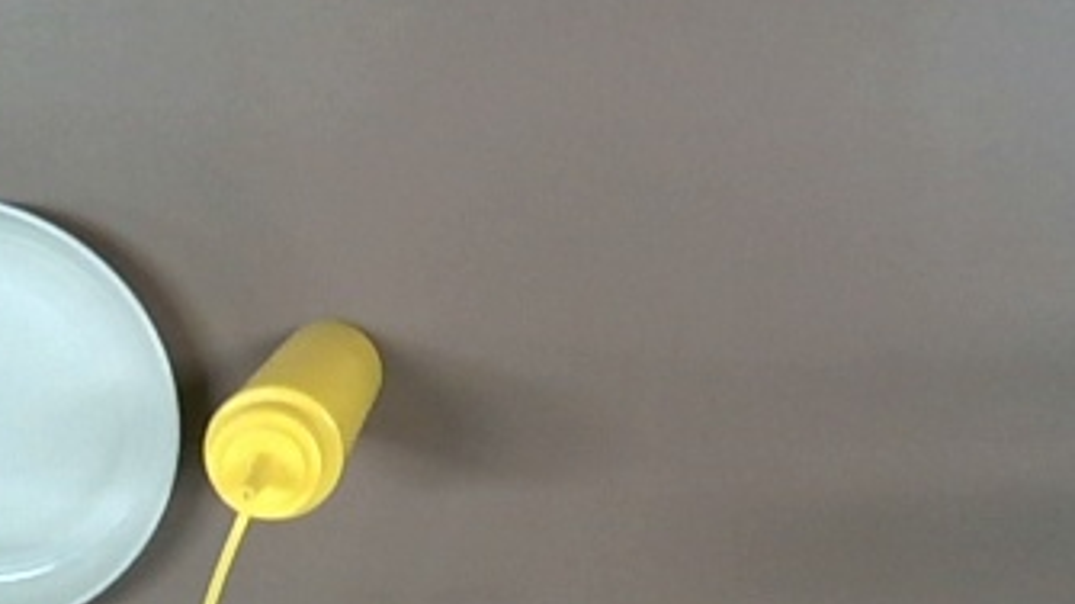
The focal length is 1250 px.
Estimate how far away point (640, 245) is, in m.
0.564
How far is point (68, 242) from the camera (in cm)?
53.3
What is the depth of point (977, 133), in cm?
56.1
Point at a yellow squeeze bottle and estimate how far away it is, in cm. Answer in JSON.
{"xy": [280, 441], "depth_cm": 41.8}
